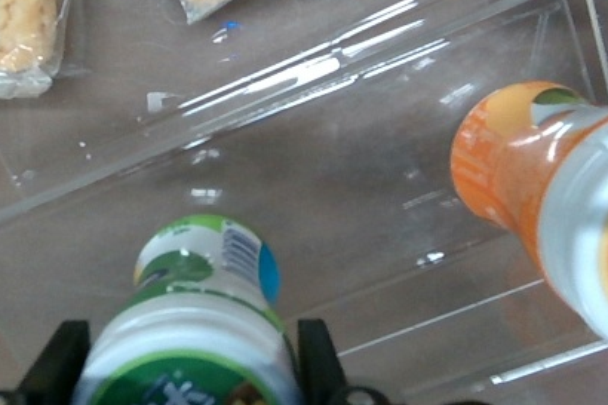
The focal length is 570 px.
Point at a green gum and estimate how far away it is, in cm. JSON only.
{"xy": [187, 399], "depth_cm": 12.3}
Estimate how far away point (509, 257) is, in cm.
29.4
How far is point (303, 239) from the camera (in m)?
0.295
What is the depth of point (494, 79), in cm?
27.0
